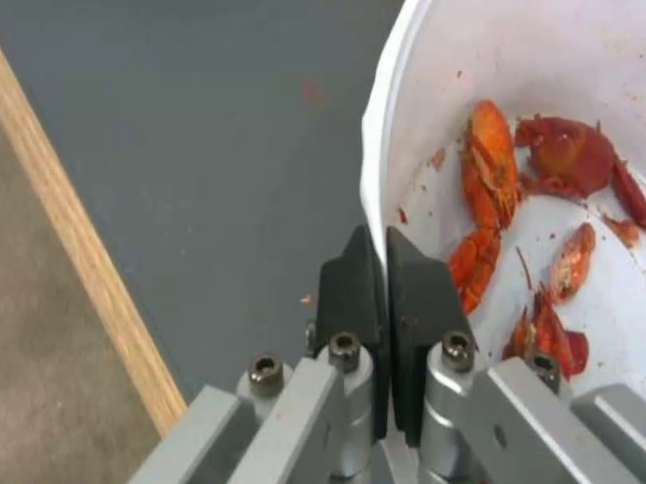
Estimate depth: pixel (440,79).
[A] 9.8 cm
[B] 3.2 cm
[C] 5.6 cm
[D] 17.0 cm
[D] 17.0 cm
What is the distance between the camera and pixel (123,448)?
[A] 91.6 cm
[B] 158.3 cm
[A] 91.6 cm
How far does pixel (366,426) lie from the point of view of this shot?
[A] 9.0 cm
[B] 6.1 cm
[A] 9.0 cm
